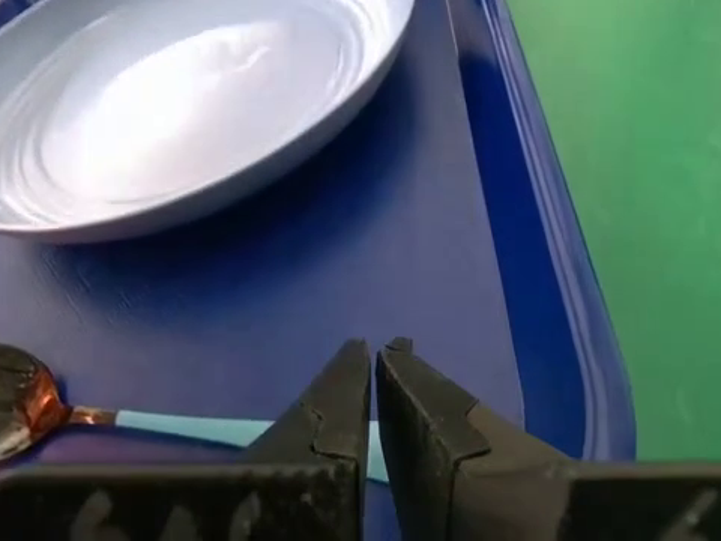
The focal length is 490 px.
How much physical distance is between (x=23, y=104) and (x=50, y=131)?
32 millimetres

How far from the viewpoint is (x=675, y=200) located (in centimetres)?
18.1

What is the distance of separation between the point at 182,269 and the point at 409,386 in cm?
14.8

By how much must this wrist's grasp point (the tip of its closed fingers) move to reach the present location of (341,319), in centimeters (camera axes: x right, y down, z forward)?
(-1.0, -0.2, 6.6)

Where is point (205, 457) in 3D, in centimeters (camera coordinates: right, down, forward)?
(-5.1, 6.1, 15.3)

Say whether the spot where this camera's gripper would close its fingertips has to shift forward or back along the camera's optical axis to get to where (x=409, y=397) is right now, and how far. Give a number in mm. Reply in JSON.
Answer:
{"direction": "back", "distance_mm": 33}

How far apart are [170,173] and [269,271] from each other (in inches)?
3.21

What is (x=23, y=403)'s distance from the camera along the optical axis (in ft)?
0.526

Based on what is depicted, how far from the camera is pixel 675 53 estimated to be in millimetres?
223

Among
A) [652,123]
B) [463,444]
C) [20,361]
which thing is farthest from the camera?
[652,123]

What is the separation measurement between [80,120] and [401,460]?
0.920ft

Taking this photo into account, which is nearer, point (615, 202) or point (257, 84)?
point (615, 202)

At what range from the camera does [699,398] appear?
0.472 ft

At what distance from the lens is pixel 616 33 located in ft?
0.780

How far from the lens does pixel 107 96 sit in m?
0.281

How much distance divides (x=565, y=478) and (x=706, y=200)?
0.182 metres

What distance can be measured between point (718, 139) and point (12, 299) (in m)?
0.300

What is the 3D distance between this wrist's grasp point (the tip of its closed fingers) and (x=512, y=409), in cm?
5.9

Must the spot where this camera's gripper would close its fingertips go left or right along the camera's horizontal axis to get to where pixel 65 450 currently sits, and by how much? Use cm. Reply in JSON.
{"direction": "left", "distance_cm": 10.7}

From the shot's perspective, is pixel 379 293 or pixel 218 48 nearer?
pixel 379 293

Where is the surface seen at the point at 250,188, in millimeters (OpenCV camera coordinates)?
(-45, -33, 196)

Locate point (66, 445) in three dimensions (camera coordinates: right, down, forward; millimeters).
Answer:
(-105, 62, 165)

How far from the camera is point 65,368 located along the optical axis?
0.183 metres

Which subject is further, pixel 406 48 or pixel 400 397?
pixel 406 48

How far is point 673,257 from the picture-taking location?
6.66 inches

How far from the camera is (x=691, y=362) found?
0.149m

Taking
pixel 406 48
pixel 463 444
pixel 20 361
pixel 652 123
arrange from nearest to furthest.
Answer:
pixel 463 444, pixel 20 361, pixel 652 123, pixel 406 48
